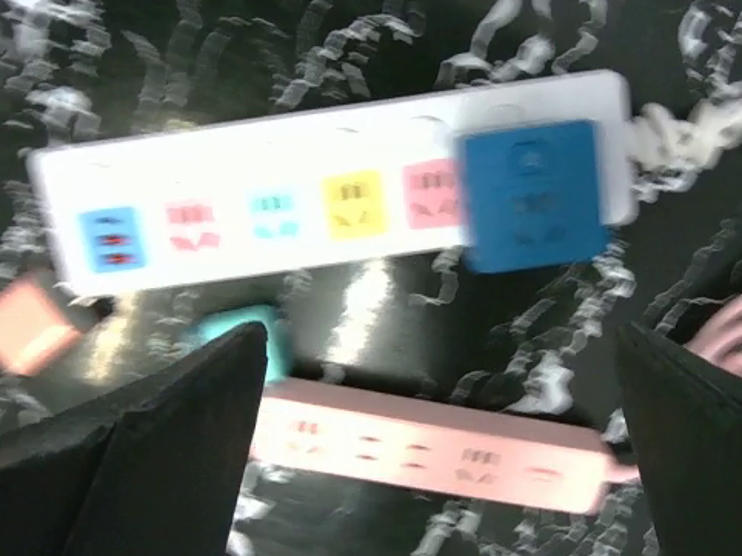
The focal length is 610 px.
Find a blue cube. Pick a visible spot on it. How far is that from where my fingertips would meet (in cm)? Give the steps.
Where the fingertips would meet: at (439, 336), depth ≈ 14.9 cm
Blue cube: at (530, 182), depth ≈ 25.4 cm
Forward = object depth - fingertip depth = 25.4 - 14.9 = 10.5 cm
Right of the fingertips ≈ 3.7 cm
Down from the fingertips ≈ -5.1 cm
Total distance = √(forward² + right² + down²) = √(10.5² + 3.7² + (-5.1)²) = 12.2 cm
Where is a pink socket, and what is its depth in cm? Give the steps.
Location: (428, 180)
Opposite edges: (427, 162), (435, 226)
Apparent size = √((435 - 427)² + (226 - 162)²) = 64 px
True size ≈ 3.3 cm
Depth = focal length × true size / apparent size = 610 × 3.3 / 64 = 31.5 cm
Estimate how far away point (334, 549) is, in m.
0.38
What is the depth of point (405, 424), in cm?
33.5
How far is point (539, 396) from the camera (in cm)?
36.8
